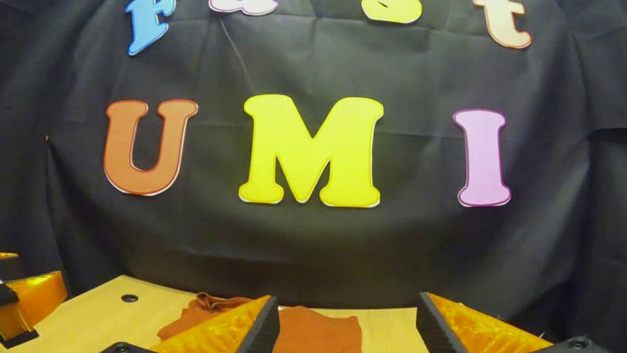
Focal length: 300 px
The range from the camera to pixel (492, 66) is 688 mm.
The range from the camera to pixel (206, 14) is 717 mm.
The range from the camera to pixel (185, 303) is 696 mm.
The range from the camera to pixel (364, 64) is 710 mm.
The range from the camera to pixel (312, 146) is 696 mm.
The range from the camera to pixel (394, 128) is 697 mm.
